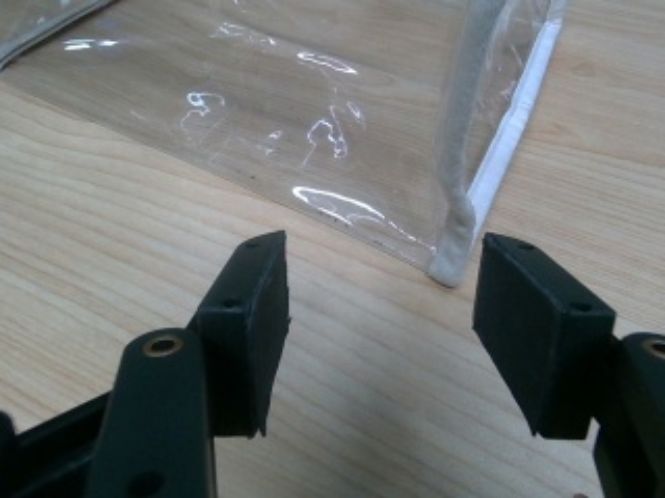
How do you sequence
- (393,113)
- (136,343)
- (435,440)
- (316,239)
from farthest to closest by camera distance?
(393,113)
(316,239)
(435,440)
(136,343)

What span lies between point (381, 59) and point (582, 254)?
144mm

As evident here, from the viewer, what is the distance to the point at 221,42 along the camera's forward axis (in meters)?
0.25

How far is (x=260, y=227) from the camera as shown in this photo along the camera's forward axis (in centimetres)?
17.0

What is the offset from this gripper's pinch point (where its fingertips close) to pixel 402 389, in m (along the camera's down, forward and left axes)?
(0.035, 0.022, -0.010)

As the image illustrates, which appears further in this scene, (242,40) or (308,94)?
(242,40)

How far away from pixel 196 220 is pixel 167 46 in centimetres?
12.7

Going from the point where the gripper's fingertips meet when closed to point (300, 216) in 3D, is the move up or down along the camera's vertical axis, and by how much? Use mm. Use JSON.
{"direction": "up", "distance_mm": 19}

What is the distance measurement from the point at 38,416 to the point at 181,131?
12.5 centimetres

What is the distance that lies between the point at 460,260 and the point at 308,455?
75mm

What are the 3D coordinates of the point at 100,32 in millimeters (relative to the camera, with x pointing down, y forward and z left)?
(-120, 249, 128)

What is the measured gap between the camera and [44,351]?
139 mm

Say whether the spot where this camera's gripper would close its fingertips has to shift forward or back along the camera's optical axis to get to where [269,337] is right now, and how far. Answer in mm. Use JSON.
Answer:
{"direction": "back", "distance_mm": 29}

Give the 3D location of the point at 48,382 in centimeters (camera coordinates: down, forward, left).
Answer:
(3.9, 13.3, 8.3)

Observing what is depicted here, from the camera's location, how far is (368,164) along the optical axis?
0.19m

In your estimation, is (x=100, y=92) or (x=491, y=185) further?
(x=100, y=92)

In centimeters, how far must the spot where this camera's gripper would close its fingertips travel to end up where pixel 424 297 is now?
4.7

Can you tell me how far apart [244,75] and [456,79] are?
15.8 cm

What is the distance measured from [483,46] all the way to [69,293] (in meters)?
0.14

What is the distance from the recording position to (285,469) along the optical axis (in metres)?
0.12

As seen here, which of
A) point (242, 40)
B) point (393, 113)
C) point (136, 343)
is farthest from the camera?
point (242, 40)

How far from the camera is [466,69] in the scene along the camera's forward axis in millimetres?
93

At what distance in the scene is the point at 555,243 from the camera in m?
0.17

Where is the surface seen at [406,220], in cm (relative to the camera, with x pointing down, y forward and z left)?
(-1.1, 17.3, -2.8)

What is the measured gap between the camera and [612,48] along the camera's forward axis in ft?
0.83

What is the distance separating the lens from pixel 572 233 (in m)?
0.17
